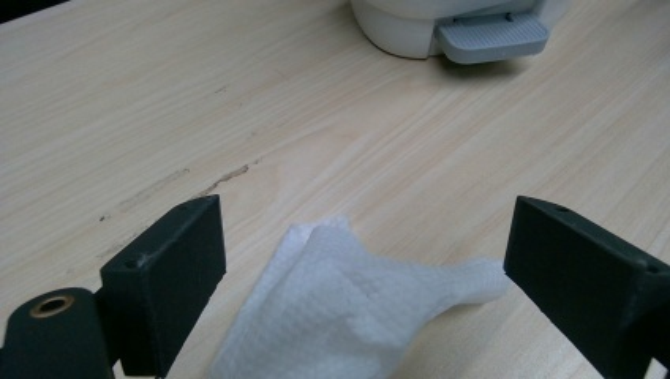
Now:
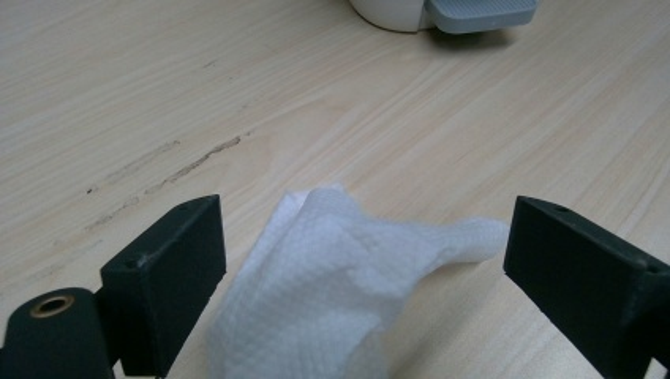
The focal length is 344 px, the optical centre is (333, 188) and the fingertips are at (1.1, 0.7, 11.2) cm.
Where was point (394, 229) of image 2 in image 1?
[395, 275]
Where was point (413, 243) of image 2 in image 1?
[413, 291]
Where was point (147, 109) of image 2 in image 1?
[160, 136]
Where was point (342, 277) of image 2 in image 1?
[341, 325]
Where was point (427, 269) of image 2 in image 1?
[427, 317]
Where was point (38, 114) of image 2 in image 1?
[57, 140]
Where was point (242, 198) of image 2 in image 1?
[248, 228]
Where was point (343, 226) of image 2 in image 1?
[344, 271]
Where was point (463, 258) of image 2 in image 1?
[466, 301]
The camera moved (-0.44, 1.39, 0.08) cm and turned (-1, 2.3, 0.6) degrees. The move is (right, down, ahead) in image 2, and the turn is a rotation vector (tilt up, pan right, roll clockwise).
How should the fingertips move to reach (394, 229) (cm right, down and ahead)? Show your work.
In image 1: (395, 275)
Lens distortion: small
Corrected for the turn = (395, 275) rotated by (1, -2.3, -0.6) degrees = (381, 268)
Shift in y = 268 - 229 = 39 px
Pixels from centre = 268 - 188 = 80 px
Depth = (focal length * move down - pixels from centre * move ahead) / shift = (344 * 1.39 - 80 * 0.08) / 39 = (478.16 - 6.4) / 39 = 471.76 / 39 = 12.1 cm
Right of the camera = (x - centre x) * depth / focal length = (394 - 333) * 12.1 / 344 = 2.1 cm
Down from the camera = (y - centre y) * depth / focal length = (229 - 188) * 12.1 / 344 = 1.4 cm
From the fingertips = (right, down, depth) - fingertips = (2.1, 1.4, 12.1) - (1.1, 0.7, 11.2) = (1.0, 0.7, 0.9) cm
Would closing now pinch that exact spot? maybe
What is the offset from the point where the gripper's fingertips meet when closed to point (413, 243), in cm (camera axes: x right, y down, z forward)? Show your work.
In image 1: (413, 291)
Lens distortion: small
Corrected for the turn = (413, 291) rotated by (1, -2.3, -0.6) degrees = (399, 283)
Shift in y = 283 - 243 = 40 px
Pixels from centre = 283 - 188 = 95 px
Depth = (focal length * move down - pixels from centre * move ahead) / shift = (344 * 1.39 - 95 * 0.08) / 40 = (478.16 - 7.6) / 40 = 470.56 / 40 = 11.8 cm
Right of the camera = (x - centre x) * depth / focal length = (413 - 333) * 11.8 / 344 = 2.7 cm
Down from the camera = (y - centre y) * depth / focal length = (243 - 188) * 11.8 / 344 = 1.9 cm
From the fingertips = (right, down, depth) - fingertips = (2.7, 1.9, 11.8) - (1.1, 0.7, 11.2) = (1.6, 1.2, 0.6) cm
Would closing now pinch that exact spot? maybe
